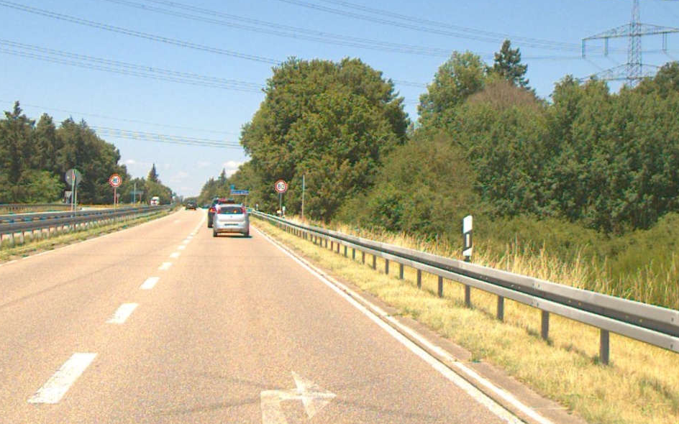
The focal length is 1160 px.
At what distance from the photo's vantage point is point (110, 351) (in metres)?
12.0

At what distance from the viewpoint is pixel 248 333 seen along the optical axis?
14.0 m

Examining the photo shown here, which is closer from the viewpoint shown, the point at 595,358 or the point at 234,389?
the point at 234,389

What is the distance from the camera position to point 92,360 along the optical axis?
37.0 ft

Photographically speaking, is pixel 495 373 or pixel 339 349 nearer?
pixel 495 373

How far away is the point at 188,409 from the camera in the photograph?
8.71m

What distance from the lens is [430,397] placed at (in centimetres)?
958

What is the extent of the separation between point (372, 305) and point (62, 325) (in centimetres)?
554

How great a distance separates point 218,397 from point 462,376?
254 centimetres

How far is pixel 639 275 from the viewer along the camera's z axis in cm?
1804

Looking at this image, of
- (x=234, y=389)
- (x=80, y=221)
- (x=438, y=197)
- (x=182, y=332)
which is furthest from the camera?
(x=80, y=221)

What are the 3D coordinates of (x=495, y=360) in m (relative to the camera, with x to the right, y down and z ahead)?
(1.57, 1.42, 11.83)

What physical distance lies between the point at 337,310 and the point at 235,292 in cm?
324

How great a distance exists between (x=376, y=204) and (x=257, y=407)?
37.2m

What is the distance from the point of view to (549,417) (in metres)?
8.70

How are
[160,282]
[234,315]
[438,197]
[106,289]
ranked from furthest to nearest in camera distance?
[438,197] → [160,282] → [106,289] → [234,315]

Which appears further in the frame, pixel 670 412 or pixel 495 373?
pixel 495 373

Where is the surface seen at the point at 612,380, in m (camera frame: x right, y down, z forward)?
(2.29, 1.36, 10.00)

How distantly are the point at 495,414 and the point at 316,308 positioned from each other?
890cm

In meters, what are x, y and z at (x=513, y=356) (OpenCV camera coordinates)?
(1.72, 1.37, 11.76)

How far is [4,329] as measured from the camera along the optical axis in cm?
1391

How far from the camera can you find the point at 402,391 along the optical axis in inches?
390

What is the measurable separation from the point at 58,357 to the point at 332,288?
10.7m
